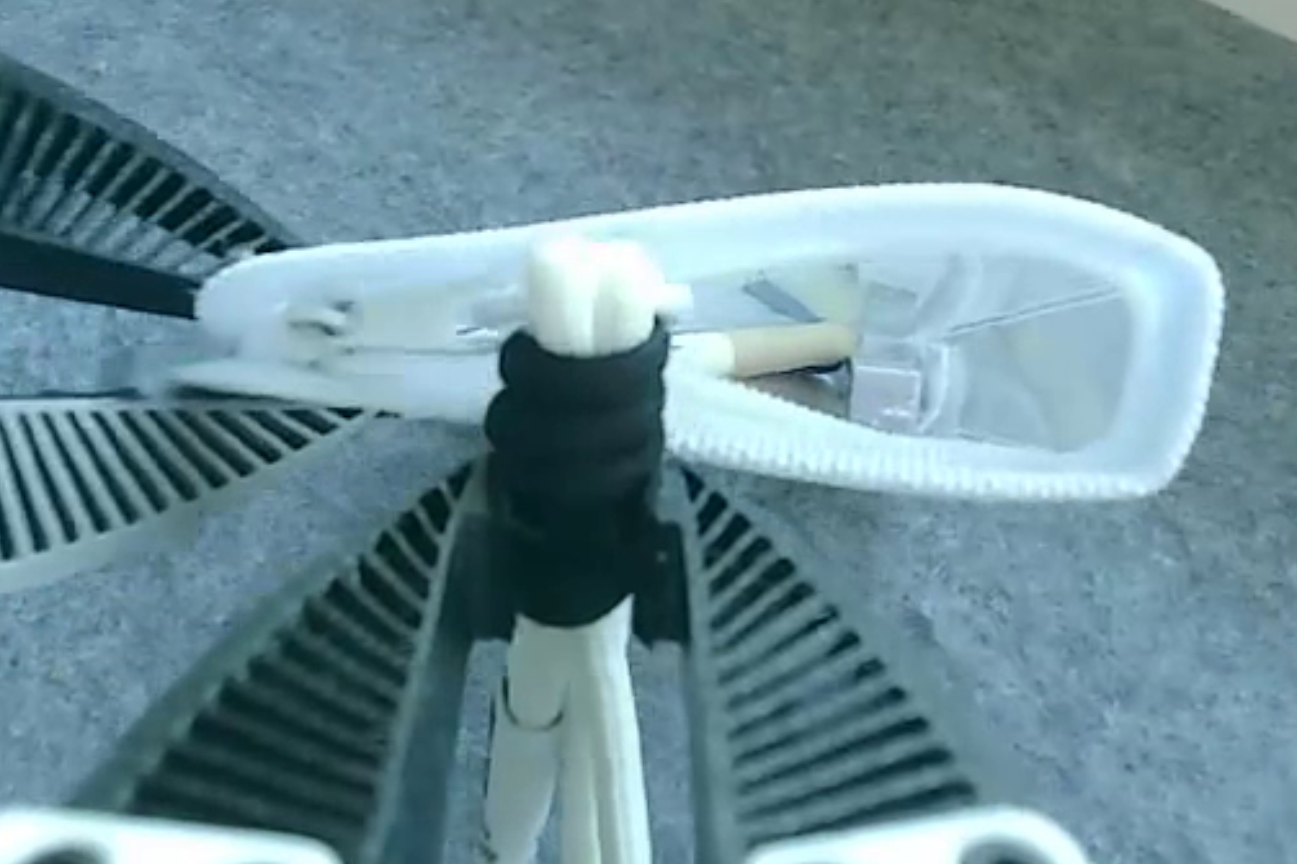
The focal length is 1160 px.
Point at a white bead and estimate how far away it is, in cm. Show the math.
Pixel: (591, 290)
Endpoints: (601, 353), (607, 242)
Apparent size = sqrt((607 - 601)**2 + (353 - 242)**2) = 111 px
Real size ~ 1.0 cm
Distance = focal length * real size / apparent size = 1160 * 1.0 / 111 = 10.5 cm
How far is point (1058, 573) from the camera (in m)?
0.306
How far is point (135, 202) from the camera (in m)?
0.153
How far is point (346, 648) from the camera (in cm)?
9.5
